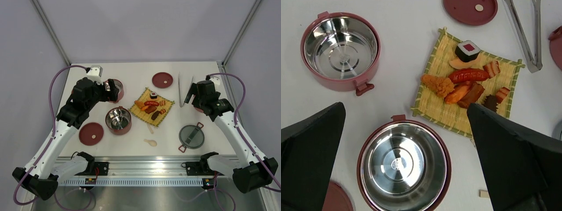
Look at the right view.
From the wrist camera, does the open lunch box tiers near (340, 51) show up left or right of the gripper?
left
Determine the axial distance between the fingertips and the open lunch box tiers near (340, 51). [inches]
~10.2 in
